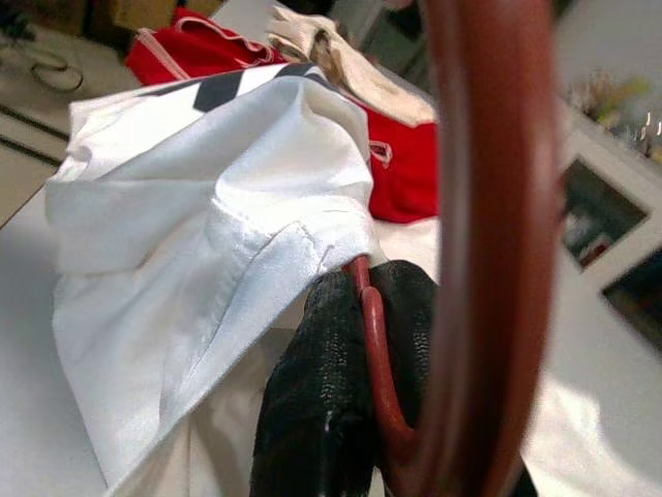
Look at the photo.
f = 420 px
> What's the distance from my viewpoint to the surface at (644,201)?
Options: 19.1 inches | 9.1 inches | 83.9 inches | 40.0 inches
40.0 inches
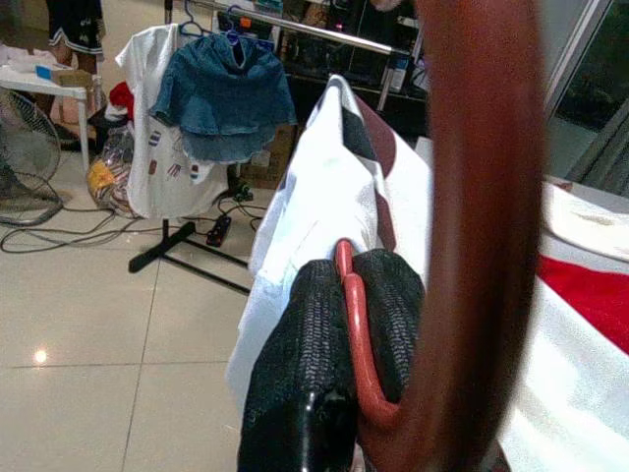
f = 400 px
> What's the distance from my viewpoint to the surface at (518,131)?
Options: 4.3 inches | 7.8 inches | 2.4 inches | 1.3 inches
2.4 inches
